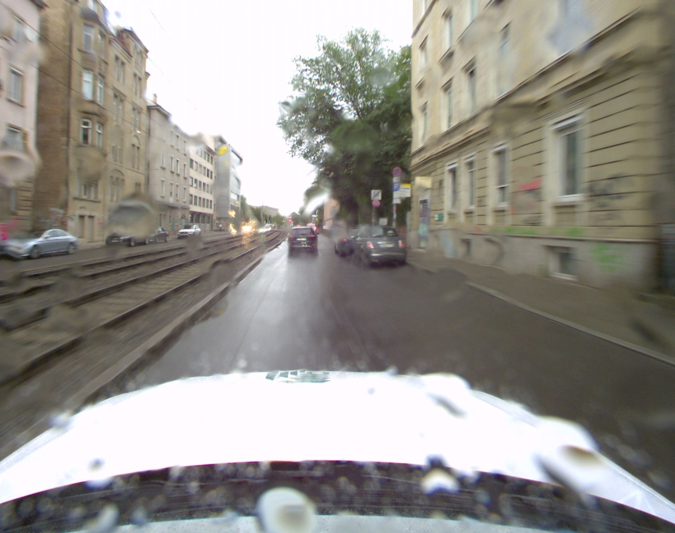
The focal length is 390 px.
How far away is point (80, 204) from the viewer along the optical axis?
26.7 meters

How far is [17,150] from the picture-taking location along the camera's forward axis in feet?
65.8

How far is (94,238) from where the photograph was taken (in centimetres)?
2900

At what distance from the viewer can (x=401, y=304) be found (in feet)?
25.2

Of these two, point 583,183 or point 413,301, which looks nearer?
point 413,301

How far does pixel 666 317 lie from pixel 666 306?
0.87 m

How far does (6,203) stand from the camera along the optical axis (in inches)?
791

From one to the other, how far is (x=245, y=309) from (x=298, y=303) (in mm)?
1146

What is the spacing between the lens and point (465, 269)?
1214 cm

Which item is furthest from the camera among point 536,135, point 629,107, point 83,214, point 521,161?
point 83,214

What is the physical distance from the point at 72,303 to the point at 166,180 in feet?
140

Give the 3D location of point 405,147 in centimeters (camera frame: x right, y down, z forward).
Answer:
(379, -681, 2249)

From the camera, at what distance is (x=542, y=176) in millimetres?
10575

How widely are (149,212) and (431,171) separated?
34077 mm

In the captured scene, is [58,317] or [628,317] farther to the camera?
[628,317]

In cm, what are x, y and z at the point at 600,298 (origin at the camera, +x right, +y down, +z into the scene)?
(478, 54, 795)

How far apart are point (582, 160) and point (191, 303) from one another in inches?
353

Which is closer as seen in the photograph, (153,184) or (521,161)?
(521,161)

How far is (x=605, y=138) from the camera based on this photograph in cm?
845

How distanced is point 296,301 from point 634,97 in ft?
24.6

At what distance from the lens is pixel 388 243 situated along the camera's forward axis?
47.2 ft

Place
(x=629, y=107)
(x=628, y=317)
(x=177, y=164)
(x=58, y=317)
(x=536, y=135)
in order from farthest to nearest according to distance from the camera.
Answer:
(x=177, y=164)
(x=536, y=135)
(x=629, y=107)
(x=628, y=317)
(x=58, y=317)

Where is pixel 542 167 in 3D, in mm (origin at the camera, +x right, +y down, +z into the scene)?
(5186, -2574, 10515)
